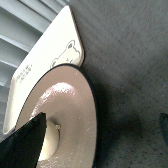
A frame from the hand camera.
Question: Looking at this photo, what's the depth of pixel column 146, row 117, in metres? Reply in plain English.
Answer: The range from the camera to pixel column 146, row 117 is 0.146 m.

Question: Camera distance of pixel column 77, row 45, in metres? Reply in plain English.
Answer: By my estimate, pixel column 77, row 45 is 0.295 m from the camera.

Question: Could you figure out which of the tray at pixel column 45, row 66 and the bun at pixel column 50, row 143 is farther away? Reply in plain English.
Answer: Of the tray at pixel column 45, row 66 and the bun at pixel column 50, row 143, the one sitting further away is the tray.

Question: Calculate the distance from the tray at pixel column 45, row 66 to the bun at pixel column 50, row 143. Report lengths in metres. Reply in plain English.
Answer: The direct distance between the tray at pixel column 45, row 66 and the bun at pixel column 50, row 143 works out to 0.238 m.

Question: Quick one: depth of the plate at pixel column 70, row 105, in metres? Reply in plain English.
Answer: By my estimate, the plate at pixel column 70, row 105 is 0.214 m from the camera.

Question: For pixel column 80, row 70 and pixel column 140, row 162, whose distance to the camera is larger? Reply in plain English.
Answer: Looking at pixel column 80, row 70 and pixel column 140, row 162, the one further back is pixel column 80, row 70.

Question: i need the depth for pixel column 63, row 39
Report lengths in metres. Reply in plain English.
Answer: From the lens, pixel column 63, row 39 is about 0.360 m away.

